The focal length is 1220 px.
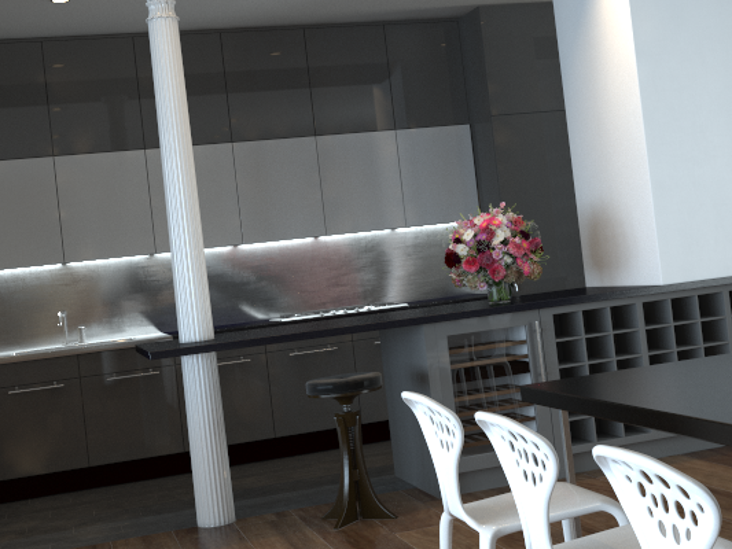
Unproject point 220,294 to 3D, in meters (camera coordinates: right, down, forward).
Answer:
(-1.05, 0.14, 8.95)

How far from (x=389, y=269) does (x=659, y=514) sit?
6960 millimetres

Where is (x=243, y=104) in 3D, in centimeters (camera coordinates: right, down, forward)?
(-86, -120, 865)

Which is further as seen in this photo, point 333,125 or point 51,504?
point 333,125

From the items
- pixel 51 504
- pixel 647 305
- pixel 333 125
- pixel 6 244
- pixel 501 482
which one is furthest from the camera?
pixel 333 125

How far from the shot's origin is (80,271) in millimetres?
8720

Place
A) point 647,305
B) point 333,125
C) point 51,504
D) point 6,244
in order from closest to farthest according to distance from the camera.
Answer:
point 647,305, point 51,504, point 6,244, point 333,125

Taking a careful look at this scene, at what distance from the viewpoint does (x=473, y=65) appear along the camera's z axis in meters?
8.89

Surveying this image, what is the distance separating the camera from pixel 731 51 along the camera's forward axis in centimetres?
662

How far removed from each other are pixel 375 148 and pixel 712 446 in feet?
11.3

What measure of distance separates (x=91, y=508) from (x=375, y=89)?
3.56 meters

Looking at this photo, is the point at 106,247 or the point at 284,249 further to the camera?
the point at 284,249

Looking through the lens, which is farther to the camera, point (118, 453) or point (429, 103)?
point (429, 103)

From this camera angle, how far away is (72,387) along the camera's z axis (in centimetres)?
793

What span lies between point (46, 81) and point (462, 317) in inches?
146

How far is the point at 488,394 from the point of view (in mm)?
6274

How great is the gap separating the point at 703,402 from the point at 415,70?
5.88m

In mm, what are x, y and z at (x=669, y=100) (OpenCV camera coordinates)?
(1655, -947, 6516)

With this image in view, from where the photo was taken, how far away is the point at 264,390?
823 cm

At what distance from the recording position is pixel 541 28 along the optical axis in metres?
8.77

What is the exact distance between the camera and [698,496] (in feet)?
6.87

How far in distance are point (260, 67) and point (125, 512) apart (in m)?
3.32

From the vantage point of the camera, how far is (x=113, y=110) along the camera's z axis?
8.43m
